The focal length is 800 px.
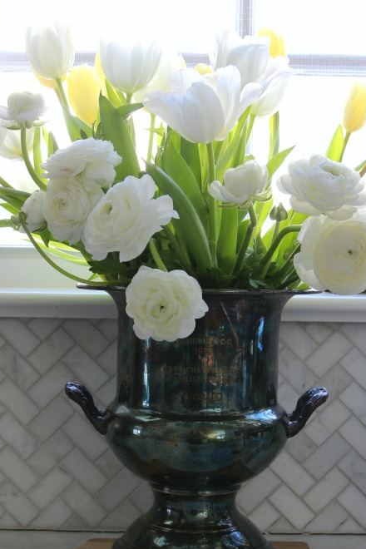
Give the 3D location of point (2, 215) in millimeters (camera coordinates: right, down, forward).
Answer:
(-294, -95, 1312)

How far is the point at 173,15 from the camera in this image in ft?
4.36

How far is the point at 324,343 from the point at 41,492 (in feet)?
1.54

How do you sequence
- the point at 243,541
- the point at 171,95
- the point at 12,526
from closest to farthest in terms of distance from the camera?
the point at 171,95, the point at 243,541, the point at 12,526

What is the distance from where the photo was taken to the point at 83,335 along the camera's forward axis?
1175 millimetres

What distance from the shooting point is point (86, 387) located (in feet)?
3.84

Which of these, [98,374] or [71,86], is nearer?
[71,86]

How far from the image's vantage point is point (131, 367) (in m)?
0.94

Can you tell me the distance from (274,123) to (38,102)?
299 mm

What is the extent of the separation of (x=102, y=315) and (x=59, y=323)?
2.6 inches

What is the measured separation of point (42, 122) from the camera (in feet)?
3.03

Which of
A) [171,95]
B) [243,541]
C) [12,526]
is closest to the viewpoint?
[171,95]

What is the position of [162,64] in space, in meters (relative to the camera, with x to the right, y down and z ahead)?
(-0.02, -0.24, 0.93)

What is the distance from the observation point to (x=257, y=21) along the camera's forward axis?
1.32 meters

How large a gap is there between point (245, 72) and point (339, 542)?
0.67 metres

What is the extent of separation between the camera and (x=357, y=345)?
1.18 metres

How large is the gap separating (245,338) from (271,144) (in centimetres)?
25

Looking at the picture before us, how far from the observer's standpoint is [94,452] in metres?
1.17

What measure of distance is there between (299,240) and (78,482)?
21.1 inches

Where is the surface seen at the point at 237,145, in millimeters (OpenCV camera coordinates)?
(62, -148, 925)

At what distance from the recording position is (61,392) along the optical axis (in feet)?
3.85

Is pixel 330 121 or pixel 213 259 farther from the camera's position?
pixel 330 121

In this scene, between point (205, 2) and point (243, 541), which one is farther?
point (205, 2)
